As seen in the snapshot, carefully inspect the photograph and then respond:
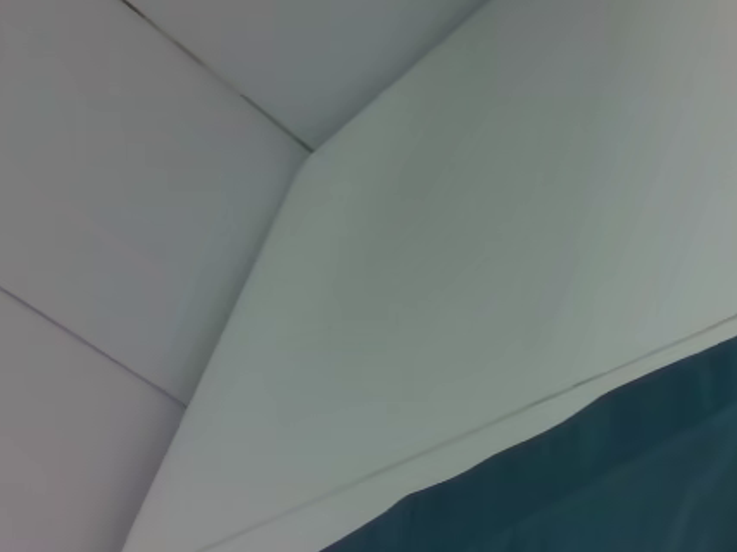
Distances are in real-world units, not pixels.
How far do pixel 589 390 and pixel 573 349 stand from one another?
4.0 centimetres

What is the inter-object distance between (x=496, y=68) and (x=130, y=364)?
49.6cm

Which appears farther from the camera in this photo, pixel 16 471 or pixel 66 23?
pixel 66 23

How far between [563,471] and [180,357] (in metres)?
0.732

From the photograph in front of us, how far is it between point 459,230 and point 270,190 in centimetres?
56.0

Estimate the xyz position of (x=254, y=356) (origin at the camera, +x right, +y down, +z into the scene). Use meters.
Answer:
(-0.113, 0.080, 1.035)

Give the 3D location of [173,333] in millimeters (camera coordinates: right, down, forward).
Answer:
(-216, 64, 1167)

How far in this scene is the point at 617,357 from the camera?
20.48 inches

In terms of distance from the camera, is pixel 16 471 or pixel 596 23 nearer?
pixel 596 23

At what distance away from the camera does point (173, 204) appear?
1218 mm

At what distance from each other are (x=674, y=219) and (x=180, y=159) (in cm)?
79.3

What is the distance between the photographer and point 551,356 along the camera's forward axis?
573mm

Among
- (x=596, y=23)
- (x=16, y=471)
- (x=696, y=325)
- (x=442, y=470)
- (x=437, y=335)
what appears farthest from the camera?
(x=16, y=471)

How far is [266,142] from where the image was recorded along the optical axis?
1334 millimetres

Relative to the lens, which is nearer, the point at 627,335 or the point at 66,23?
the point at 627,335

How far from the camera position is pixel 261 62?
126.5cm

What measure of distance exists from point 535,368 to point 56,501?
2.040ft

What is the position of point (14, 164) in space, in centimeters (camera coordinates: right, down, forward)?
(-36.7, -11.5, 110.6)

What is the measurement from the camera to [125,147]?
1.198 m

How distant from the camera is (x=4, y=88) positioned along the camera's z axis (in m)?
1.123

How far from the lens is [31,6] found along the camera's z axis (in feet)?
3.845

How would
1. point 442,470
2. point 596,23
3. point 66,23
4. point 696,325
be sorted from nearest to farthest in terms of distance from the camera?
point 696,325
point 442,470
point 596,23
point 66,23

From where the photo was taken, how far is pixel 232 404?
99.9 centimetres
